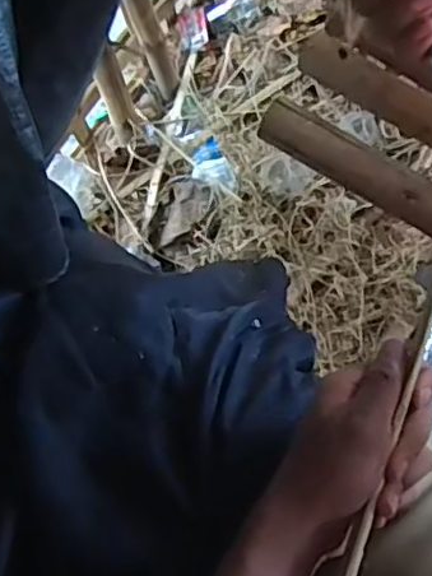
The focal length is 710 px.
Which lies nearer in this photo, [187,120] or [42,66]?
[42,66]

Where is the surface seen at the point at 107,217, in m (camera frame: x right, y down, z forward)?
(-0.182, -0.118, 1.189)

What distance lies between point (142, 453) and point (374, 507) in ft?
0.538

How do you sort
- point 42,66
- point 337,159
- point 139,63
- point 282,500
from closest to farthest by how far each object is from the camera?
point 282,500 < point 42,66 < point 337,159 < point 139,63

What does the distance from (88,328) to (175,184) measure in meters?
0.672

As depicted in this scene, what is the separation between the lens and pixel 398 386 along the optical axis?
403 millimetres

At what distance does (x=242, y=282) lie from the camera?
64.6 cm

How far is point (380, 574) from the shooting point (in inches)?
15.92

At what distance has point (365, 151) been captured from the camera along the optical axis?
2.138 feet

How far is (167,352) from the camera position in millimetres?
516

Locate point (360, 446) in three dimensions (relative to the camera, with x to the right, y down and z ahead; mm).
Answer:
(78, 86, 386)

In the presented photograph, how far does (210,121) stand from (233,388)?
79.4cm

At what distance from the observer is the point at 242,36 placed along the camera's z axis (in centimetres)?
126.0

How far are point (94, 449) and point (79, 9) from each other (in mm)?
309

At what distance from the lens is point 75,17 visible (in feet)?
1.669

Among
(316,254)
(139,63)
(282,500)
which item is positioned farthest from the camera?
(139,63)

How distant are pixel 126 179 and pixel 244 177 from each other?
195 mm

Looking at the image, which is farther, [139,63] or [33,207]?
[139,63]

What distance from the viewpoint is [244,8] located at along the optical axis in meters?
1.270

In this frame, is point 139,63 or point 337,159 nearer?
point 337,159

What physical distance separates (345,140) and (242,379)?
0.270 meters

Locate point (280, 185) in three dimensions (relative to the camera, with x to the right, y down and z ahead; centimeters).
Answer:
(10.2, -16.2, 113.5)

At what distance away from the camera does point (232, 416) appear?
1.600ft
